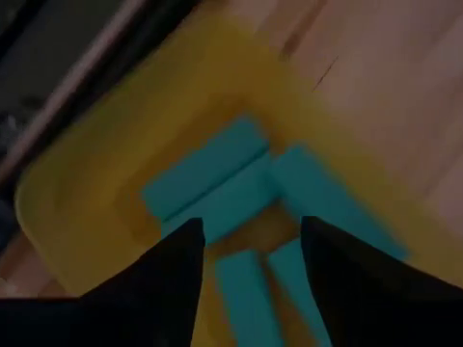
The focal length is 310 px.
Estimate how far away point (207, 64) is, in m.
0.19
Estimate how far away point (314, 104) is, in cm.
18.2
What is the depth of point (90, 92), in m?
0.19
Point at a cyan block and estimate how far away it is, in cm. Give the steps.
Position in the image: (240, 280)
Edge pixels: (226, 310), (269, 296)
Apparent size = √((269 − 226)² + (310 − 296)²) = 45 px
Actual size ≈ 2.4 cm
Distance from the camera = focal length × actual size / apparent size = 310 × 2.4 / 45 = 16.5 cm
